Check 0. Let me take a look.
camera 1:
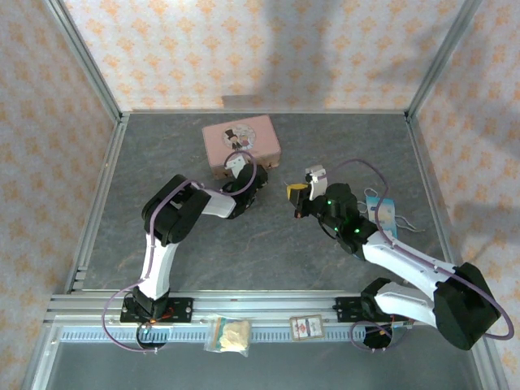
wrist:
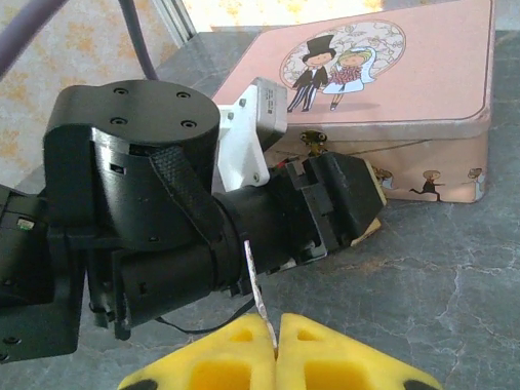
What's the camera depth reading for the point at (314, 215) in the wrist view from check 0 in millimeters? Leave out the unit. 233
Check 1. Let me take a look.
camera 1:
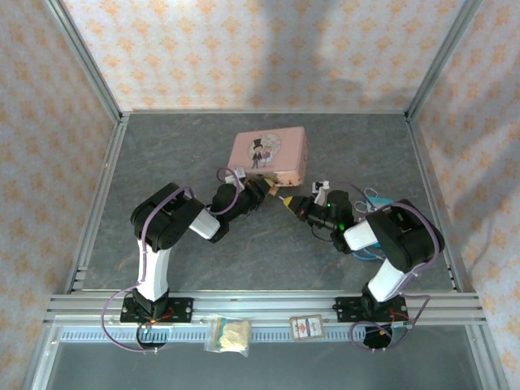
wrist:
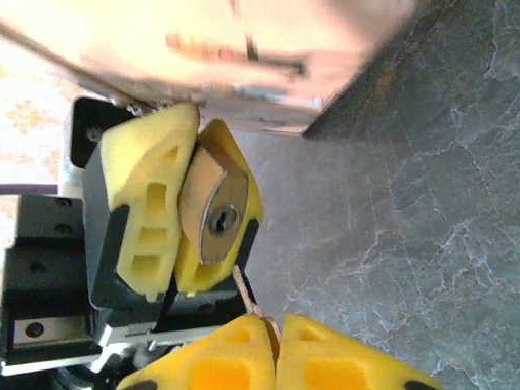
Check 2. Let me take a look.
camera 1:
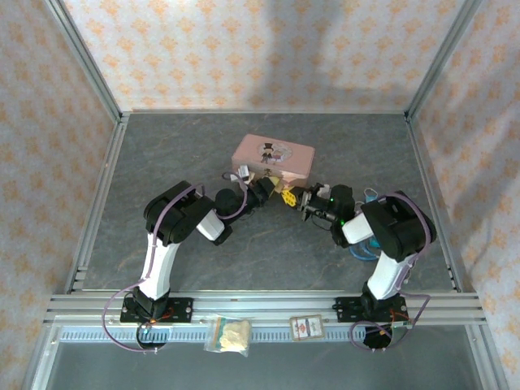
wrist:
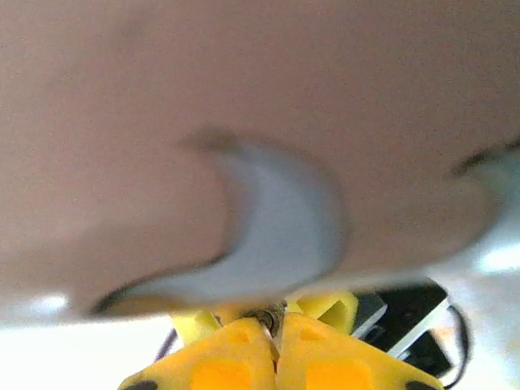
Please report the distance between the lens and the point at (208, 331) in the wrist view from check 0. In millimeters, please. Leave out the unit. 318
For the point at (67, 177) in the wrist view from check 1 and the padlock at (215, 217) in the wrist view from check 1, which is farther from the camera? point at (67, 177) in the wrist view from check 1
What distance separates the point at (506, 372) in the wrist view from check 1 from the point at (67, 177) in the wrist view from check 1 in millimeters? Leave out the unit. 198
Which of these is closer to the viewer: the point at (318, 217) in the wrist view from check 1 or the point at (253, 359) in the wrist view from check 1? point at (253, 359) in the wrist view from check 1
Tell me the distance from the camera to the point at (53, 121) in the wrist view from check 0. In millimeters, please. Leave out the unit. 158
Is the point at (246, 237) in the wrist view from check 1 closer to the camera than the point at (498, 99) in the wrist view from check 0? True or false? true
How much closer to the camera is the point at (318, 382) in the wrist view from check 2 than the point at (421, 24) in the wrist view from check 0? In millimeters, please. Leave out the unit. 275
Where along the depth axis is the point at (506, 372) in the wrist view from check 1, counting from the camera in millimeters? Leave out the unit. 114
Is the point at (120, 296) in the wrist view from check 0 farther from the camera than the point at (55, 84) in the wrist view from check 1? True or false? false
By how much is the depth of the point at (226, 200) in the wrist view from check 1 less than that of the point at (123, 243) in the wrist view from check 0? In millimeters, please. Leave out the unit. 66
